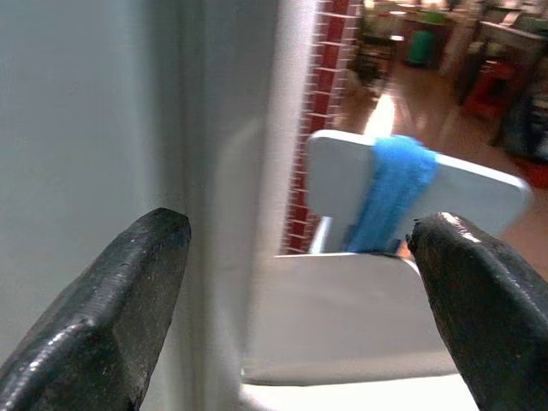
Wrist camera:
> Could you estimate how far the surface at (117, 280) is from the camera? No need to be exact.
6 centimeters
> Could you estimate how far the blue cloth @ (385, 193) is from the camera? No need to be exact.
61 centimeters
> Could you estimate how far the red brick pillar @ (321, 103) is from the camera? No need to be exact.
79 centimeters
> Could you estimate how far the surface at (171, 168) is from the camera? No need to be exact.
11 centimeters
> Could you estimate how far the surface at (134, 14) is from the camera? No need to be exact.
8 centimeters
> Could you estimate how far the surface at (144, 63) is from the camera? No need to be exact.
9 centimeters
> What's the range from the camera to the surface at (233, 205)? No need to be exact.
11 centimeters
> Camera-to-surface at (217, 135) range? No need to be exact.
11 centimeters
